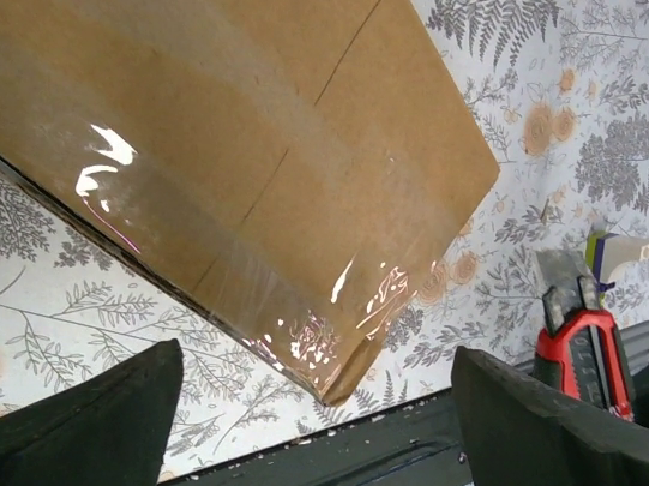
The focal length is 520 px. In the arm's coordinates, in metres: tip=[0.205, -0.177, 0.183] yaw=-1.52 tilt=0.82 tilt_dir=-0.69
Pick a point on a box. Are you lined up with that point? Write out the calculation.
Box: at (241, 135)
Where the gripper would land if lowered straight down: (289, 342)
Gap right in the image ≈ -0.014 m
Gap up in the image ≈ 0.062 m
Image right, in the arm's axes = (cos(yaw), sin(yaw)) = (cos(-1.52), sin(-1.52)) = (0.051, -0.999)
Image up, in the arm's axes = (-sin(yaw), cos(yaw)) = (0.999, 0.051)
Move = gap right × image right + gap up × image up = -0.014 × (0.051, -0.999) + 0.062 × (0.999, 0.051) = (0.061, 0.017) m
New position = tip + move = (0.205, -0.177) + (0.061, 0.017) = (0.266, -0.160) m
Length of the move = √(0.061² + 0.017²) = 0.063 m
Lined up (within 0.02 m)? 0.063 ≥ 0.02, so no
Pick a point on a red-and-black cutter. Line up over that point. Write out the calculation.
Red-and-black cutter: at (581, 365)
Where the gripper would land if lowered straight down: (289, 342)
Gap right in the image ≈ 0.100 m
Gap up in the image ≈ -0.020 m
Image right, in the arm's axes = (cos(yaw), sin(yaw)) = (cos(-1.52), sin(-1.52)) = (0.051, -0.999)
Image up, in the arm's axes = (-sin(yaw), cos(yaw)) = (0.999, 0.051)
Move = gap right × image right + gap up × image up = 0.100 × (0.051, -0.999) + (-0.020) × (0.999, 0.051) = (-0.015, -0.101) m
New position = tip + move = (0.205, -0.177) + (-0.015, -0.101) = (0.190, -0.278) m
Length of the move = √((-0.015)² + (-0.101)²) = 0.102 m
Already lined up (within 0.02 m)? 0.102 ≥ 0.02, so no
